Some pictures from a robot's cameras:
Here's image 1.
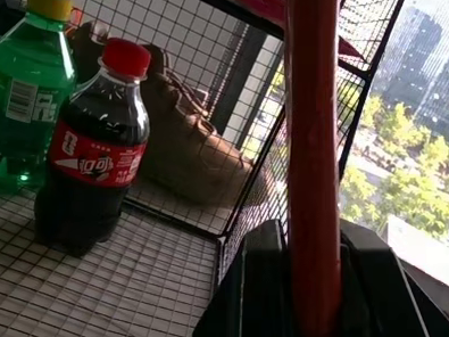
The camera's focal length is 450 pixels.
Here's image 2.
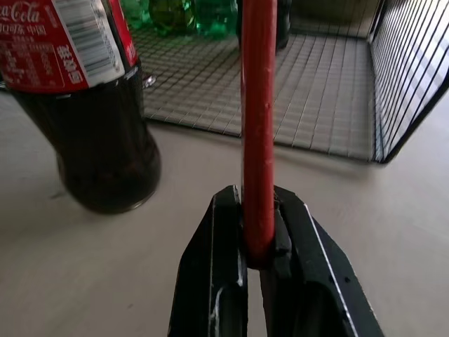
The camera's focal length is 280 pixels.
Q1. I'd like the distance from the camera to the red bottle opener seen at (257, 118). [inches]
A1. 2.3

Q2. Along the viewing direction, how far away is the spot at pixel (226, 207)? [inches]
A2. 2.9

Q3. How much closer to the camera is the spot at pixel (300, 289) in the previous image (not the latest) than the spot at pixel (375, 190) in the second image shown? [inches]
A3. 3.8

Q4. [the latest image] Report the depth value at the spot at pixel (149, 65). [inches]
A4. 11.5

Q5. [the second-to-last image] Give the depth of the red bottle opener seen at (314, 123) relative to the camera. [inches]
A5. 2.6

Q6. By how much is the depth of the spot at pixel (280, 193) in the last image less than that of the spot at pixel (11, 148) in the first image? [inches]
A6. 10.3

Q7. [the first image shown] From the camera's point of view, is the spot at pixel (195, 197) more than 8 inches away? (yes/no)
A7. Yes

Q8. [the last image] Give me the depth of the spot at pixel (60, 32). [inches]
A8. 4.0

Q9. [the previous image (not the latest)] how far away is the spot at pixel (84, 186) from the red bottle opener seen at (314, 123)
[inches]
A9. 10.1

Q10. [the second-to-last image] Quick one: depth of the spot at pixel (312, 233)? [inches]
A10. 2.6

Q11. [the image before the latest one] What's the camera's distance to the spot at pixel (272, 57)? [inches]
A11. 29.7

